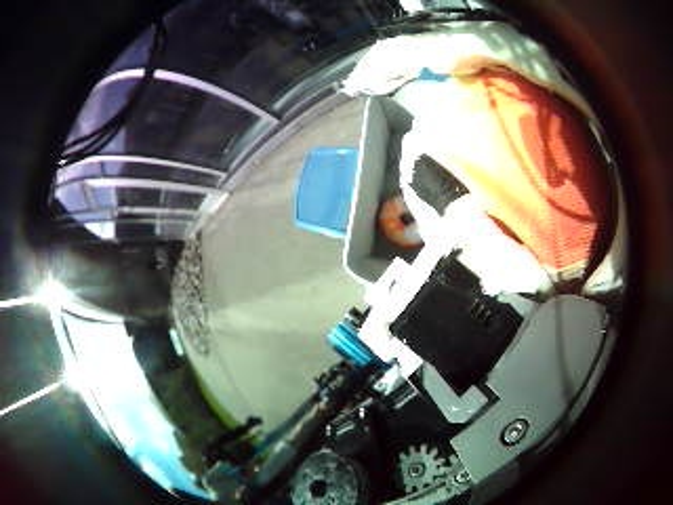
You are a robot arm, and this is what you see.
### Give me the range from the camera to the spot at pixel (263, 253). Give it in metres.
Roughly 1.80 m.

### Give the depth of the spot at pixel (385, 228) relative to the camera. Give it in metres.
Roughly 0.34 m.

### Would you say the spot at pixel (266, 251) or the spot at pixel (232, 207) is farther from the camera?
The spot at pixel (232, 207).

